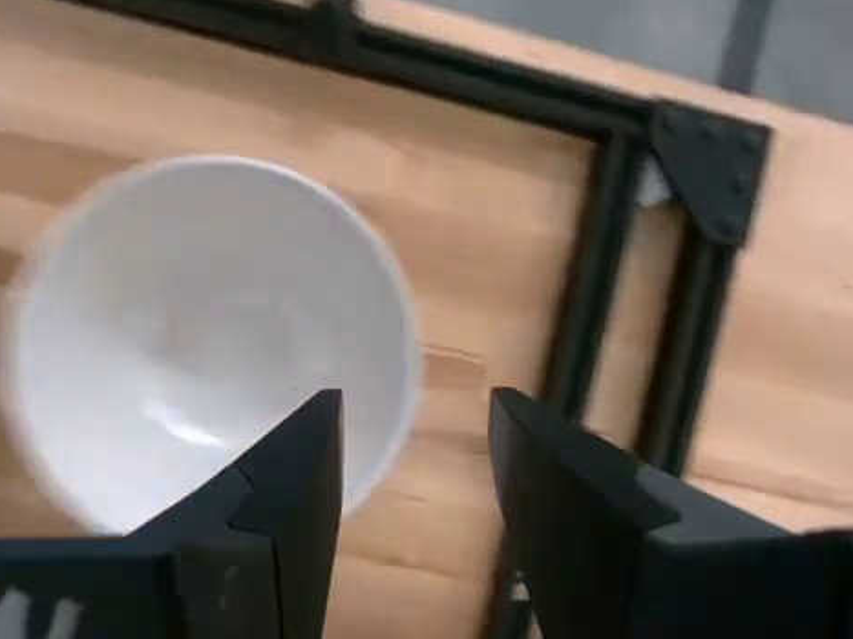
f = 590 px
Operator: Should a centred tool travel towards or away from the left side of the frame to grab the black frame rail at x=707, y=146?
Robot: Away from.
Operator: Would a rightward sideways sweep of the gripper, in the camera's view, be the direction that could clip the black frame rail at x=707, y=146?
Robot: Yes.
